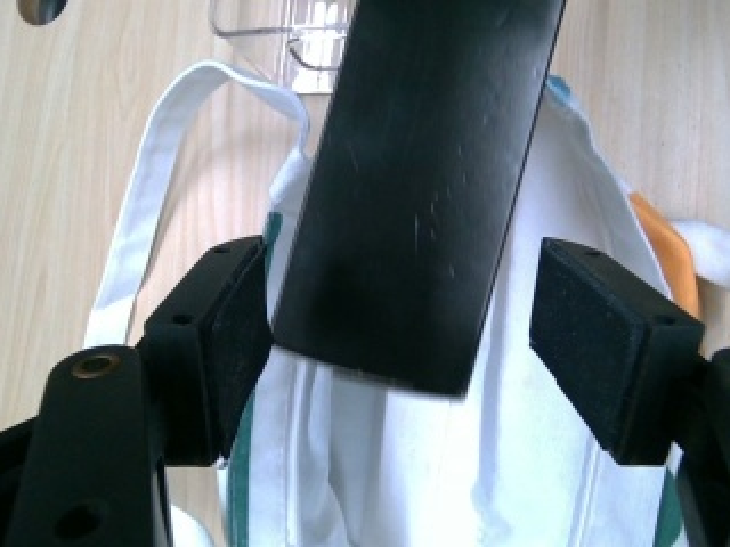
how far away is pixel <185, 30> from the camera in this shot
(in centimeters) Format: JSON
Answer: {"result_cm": 33.2}
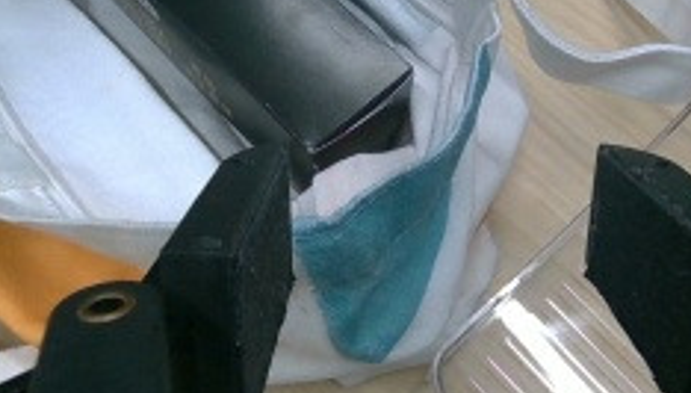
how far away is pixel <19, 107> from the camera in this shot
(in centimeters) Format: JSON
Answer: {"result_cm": 24.1}
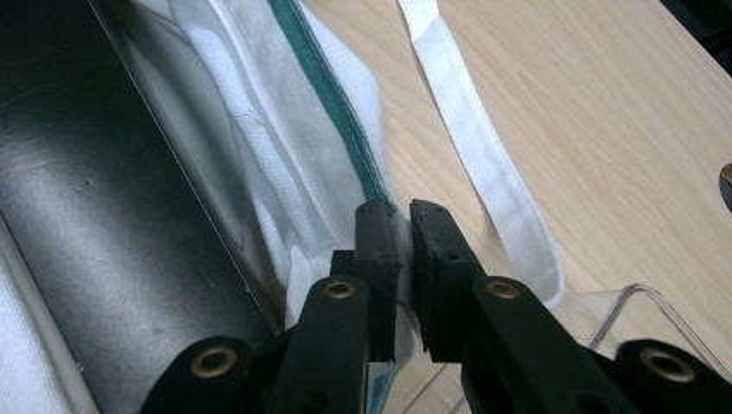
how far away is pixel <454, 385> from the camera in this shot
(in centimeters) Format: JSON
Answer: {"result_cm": 17.7}
